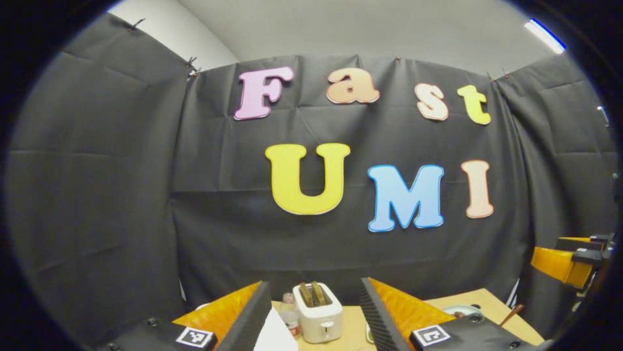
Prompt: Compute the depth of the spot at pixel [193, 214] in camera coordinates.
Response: ~0.884 metres.

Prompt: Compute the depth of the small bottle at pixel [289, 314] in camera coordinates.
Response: ~0.499 metres.

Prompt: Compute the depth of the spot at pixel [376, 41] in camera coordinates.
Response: ~2.039 metres.

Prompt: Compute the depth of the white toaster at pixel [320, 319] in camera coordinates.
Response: ~0.472 metres.

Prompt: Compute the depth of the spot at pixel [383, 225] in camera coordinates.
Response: ~0.829 metres.

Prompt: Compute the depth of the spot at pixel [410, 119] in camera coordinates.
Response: ~0.876 metres.

